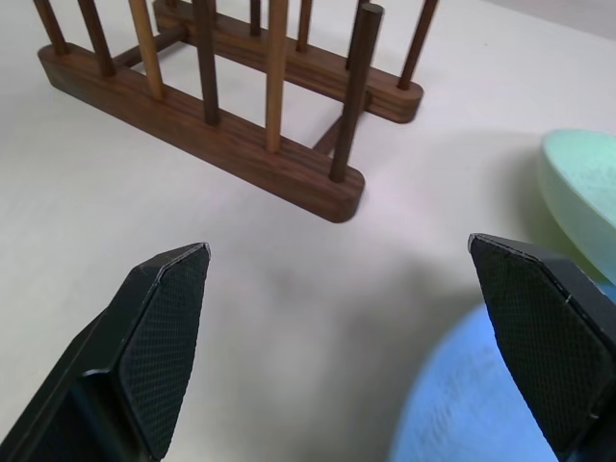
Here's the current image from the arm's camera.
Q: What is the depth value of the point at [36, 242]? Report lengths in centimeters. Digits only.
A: 16.8
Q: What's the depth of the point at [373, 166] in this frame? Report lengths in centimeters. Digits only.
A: 22.1
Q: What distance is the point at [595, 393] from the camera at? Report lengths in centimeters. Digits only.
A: 6.0
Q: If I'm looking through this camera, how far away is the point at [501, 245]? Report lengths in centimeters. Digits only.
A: 8.9
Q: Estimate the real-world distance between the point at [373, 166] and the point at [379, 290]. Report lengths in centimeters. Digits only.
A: 8.2
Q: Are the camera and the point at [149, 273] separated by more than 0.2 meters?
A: no
